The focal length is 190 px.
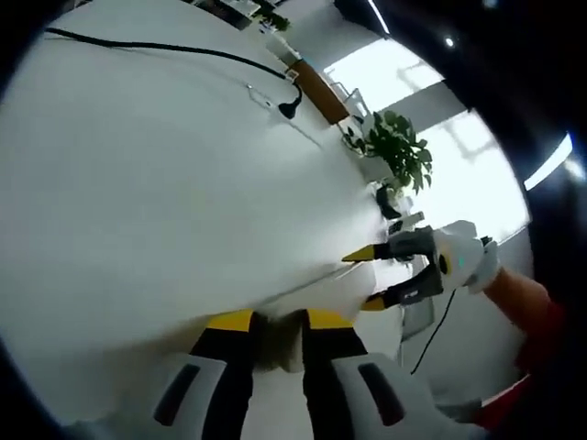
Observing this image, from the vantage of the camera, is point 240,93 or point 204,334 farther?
point 240,93

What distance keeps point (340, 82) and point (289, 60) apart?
1.10m

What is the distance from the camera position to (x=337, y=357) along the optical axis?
64 mm

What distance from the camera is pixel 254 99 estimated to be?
0.27 meters

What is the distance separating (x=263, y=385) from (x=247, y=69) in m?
0.48

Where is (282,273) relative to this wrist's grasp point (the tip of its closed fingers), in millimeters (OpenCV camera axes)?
(-2, -4, 46)

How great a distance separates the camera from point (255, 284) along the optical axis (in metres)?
0.14

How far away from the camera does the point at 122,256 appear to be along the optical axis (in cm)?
7.6

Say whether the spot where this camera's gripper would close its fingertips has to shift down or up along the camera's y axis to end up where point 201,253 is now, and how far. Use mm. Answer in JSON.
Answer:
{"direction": "up", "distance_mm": 30}

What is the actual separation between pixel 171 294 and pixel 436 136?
3.06 metres

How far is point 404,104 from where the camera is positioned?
215.3 cm

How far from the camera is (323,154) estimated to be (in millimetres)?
421

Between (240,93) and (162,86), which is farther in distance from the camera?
(240,93)

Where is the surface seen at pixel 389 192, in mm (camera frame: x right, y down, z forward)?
(532, -149, 898)

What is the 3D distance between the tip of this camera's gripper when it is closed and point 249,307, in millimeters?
28

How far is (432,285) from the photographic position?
193mm

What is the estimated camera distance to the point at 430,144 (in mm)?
1950

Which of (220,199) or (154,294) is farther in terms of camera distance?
(220,199)

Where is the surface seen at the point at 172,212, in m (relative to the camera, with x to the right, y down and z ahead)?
(-0.075, -0.006, 0.111)

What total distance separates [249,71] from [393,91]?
3.42 meters

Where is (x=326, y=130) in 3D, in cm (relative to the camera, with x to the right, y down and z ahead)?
(12.8, -29.8, 57.5)

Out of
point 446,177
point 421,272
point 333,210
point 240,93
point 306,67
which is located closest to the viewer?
point 421,272

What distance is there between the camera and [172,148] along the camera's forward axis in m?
0.12

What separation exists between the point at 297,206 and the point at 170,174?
155 millimetres

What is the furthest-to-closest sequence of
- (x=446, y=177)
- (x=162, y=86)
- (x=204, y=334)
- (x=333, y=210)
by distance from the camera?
(x=446, y=177) → (x=333, y=210) → (x=162, y=86) → (x=204, y=334)

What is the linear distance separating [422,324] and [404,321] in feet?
3.20

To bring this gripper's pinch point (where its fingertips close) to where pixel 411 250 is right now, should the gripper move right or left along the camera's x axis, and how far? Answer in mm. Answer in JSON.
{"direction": "right", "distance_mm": 168}
